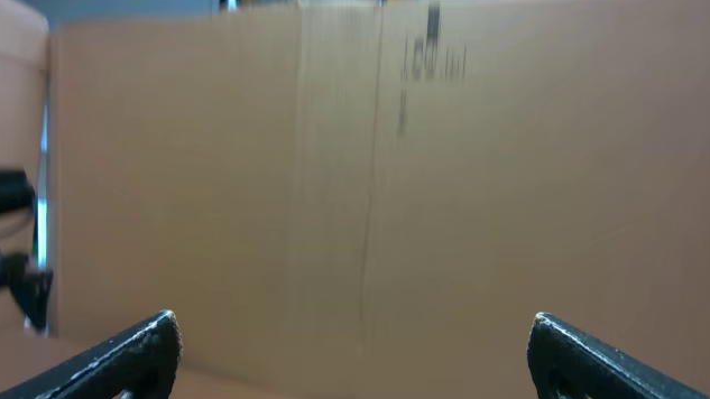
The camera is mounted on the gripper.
Distance from camera: which is greater, point (x=449, y=209) or point (x=56, y=95)?
Point (x=56, y=95).
what depth is point (x=439, y=184) at
64.4 centimeters.
is point (x=558, y=254) behind point (x=204, y=317) depth-wise
True or false?
False.
What distance separates point (x=213, y=195) from the camera?
76.0 centimeters.
Point (x=615, y=228) and point (x=439, y=184): distance?
28.3 centimeters.
camera to point (x=615, y=228) distance pls
57.7 centimeters.
Can you measure point (x=204, y=317) to point (x=213, y=195)?
26.4 centimeters.
